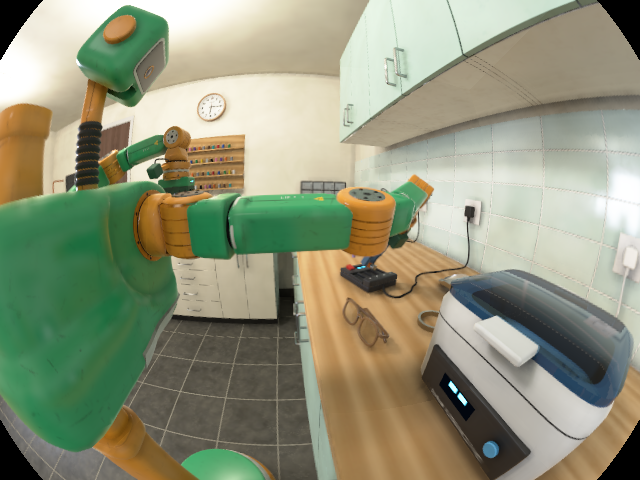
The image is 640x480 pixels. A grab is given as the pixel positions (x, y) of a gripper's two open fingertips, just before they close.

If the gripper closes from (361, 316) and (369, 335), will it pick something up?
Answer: No

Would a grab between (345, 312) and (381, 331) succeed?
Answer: No

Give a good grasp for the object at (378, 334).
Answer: [[351, 332], [375, 315]]

